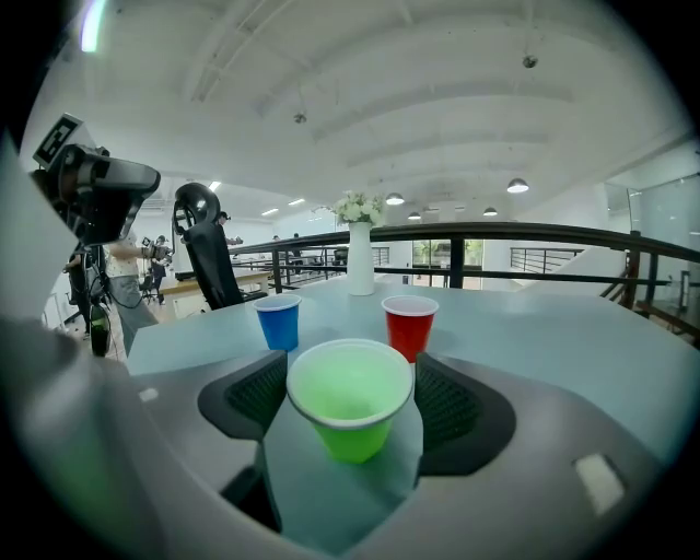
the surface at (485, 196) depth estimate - 4.29 meters.
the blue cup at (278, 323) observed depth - 0.21 meters.
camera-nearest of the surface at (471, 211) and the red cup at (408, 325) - The red cup at (408, 325).
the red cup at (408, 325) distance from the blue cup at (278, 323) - 0.17 meters.
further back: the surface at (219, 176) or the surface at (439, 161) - The surface at (439, 161).
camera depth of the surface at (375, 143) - 3.42 meters.
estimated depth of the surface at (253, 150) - 2.26 meters.
